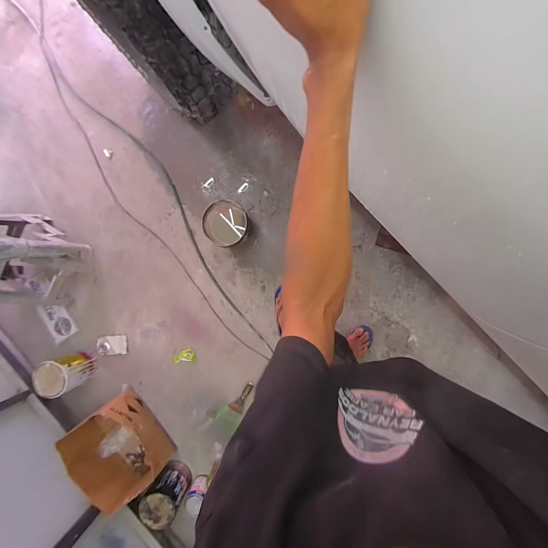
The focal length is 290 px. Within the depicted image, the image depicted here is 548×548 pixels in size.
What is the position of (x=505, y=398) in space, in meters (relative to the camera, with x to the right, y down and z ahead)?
(1.098, 0.590, 1.379)

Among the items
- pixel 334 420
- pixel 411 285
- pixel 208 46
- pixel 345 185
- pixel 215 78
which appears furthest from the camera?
pixel 411 285

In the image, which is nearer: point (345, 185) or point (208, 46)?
point (345, 185)

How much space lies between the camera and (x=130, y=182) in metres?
1.579

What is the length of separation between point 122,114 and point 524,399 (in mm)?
2445

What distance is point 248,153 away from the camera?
151.6cm

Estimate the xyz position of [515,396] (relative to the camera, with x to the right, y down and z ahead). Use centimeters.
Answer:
(113.4, 57.5, 136.6)

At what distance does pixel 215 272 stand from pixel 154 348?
0.532 m

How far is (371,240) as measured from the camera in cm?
140.9

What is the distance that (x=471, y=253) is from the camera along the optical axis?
0.403 m

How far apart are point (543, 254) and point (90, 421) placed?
1813 mm

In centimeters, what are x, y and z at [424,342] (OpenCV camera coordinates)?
(73.2, 33.2, 141.9)

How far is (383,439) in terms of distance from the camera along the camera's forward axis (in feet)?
0.865

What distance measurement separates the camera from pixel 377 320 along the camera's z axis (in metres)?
1.421

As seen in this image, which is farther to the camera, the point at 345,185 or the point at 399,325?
the point at 399,325

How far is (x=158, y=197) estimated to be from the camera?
1.546 meters

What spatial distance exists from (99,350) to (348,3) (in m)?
1.800

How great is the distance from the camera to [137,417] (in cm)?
140.1

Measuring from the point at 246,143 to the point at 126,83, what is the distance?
0.714 m

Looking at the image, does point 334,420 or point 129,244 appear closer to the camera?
point 334,420

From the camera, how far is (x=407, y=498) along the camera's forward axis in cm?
20.5

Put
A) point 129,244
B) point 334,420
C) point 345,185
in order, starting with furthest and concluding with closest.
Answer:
1. point 129,244
2. point 345,185
3. point 334,420

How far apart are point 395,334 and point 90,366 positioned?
62.67 inches
